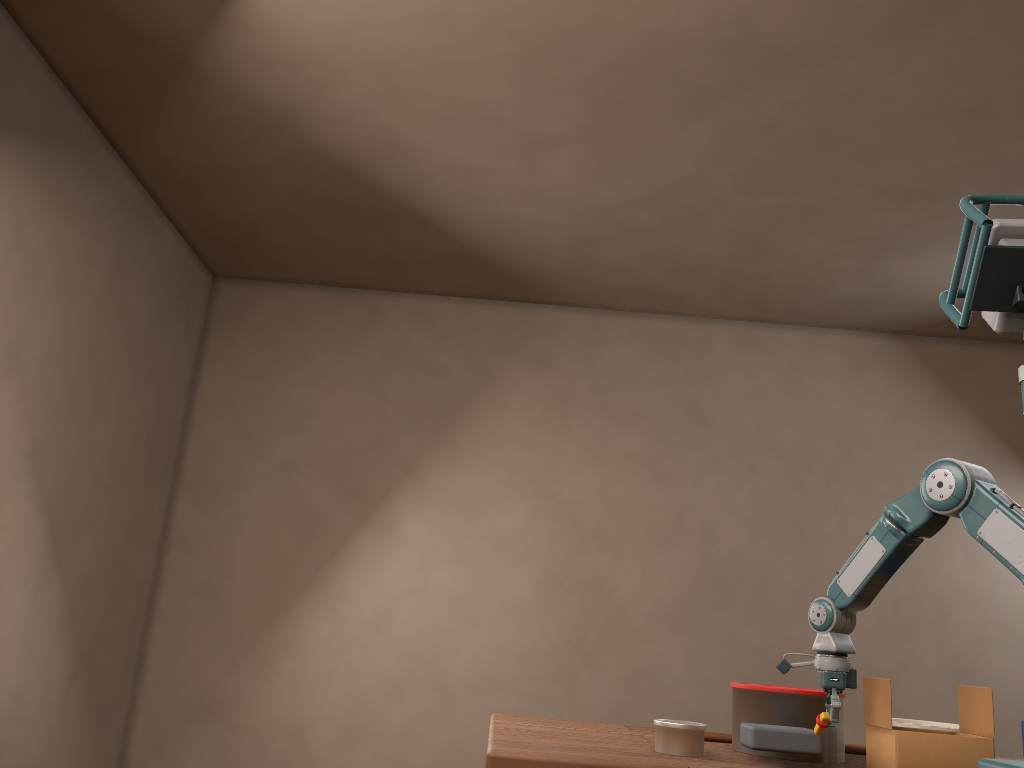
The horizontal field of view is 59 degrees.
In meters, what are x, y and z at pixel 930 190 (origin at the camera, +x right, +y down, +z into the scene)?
(1.301, -0.601, 2.798)

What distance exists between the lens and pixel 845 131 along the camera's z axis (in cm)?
253.2

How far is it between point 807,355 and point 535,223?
1.48 meters

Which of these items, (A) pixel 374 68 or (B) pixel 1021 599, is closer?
(A) pixel 374 68

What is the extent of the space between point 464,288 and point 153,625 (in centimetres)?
186.8

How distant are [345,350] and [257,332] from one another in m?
0.40

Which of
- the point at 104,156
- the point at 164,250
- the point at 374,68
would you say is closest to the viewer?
the point at 374,68

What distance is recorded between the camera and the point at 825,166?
8.911 ft

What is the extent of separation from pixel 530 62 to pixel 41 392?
170.4 cm

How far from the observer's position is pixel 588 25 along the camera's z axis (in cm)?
219.4

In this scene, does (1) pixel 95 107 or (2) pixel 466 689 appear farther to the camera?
(2) pixel 466 689

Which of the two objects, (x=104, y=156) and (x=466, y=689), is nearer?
(x=104, y=156)

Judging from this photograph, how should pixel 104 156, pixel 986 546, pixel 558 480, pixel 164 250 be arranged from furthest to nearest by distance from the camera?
1. pixel 558 480
2. pixel 164 250
3. pixel 104 156
4. pixel 986 546

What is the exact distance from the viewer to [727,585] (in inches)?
144.54

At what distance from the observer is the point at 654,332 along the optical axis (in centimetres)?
397.0

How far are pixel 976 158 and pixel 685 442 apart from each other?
1.64 meters

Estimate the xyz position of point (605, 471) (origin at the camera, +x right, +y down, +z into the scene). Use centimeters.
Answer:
(39.4, 36.9, 379.5)

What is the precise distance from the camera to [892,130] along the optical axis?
98.77 inches

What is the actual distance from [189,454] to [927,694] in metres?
3.15

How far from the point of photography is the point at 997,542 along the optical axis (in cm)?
147.1

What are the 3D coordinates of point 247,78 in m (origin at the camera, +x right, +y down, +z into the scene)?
(-0.743, -0.858, 2.528)

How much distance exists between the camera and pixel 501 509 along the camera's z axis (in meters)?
3.74

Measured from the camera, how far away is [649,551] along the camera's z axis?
3705 millimetres
